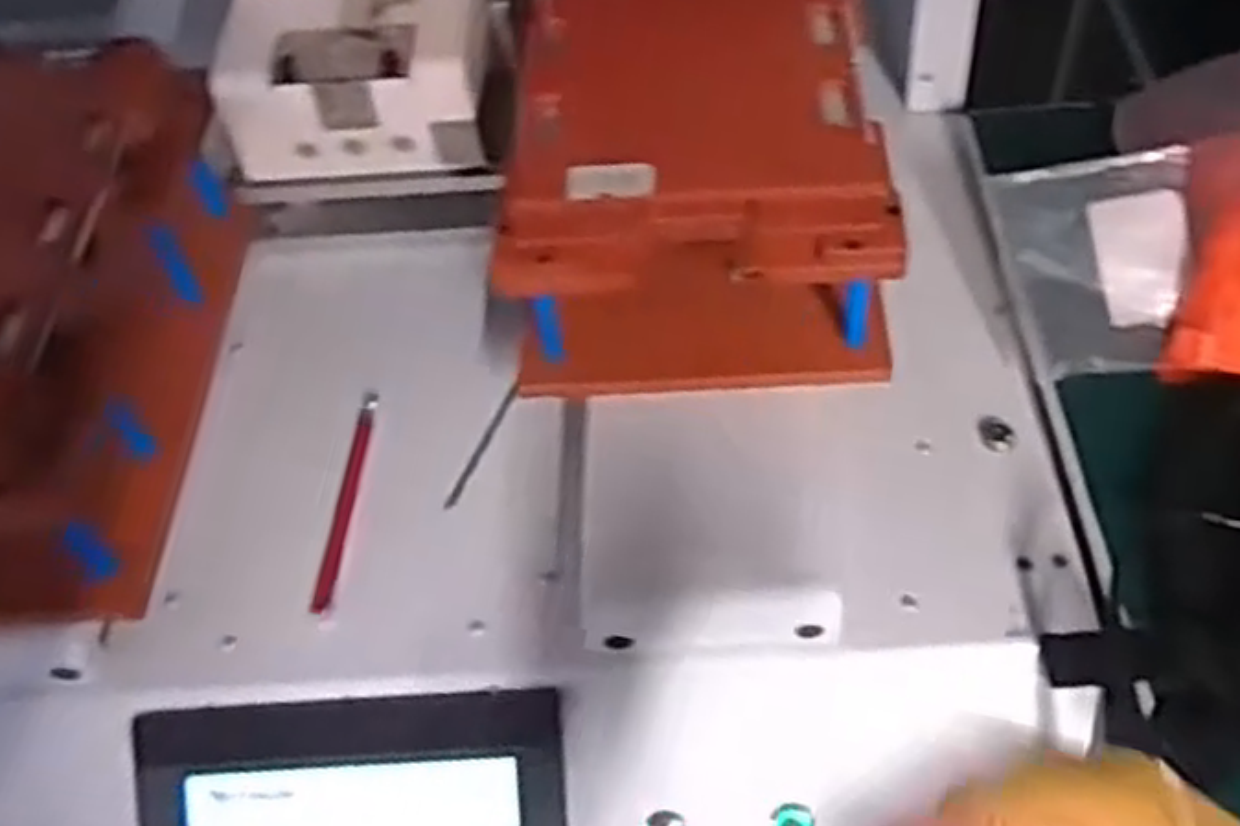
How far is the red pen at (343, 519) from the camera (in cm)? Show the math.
Edge pixels: (374, 393), (317, 619)
Real size across the line of sight: about 12.2 cm
Size in the image = sqrt((374 - 317)^2 + (619 - 393)^2) = 233 px
Focal length: about 1260 px
Distance = focal length * real size / size in the image = 1260 * 12.2 / 233 = 66.0 cm
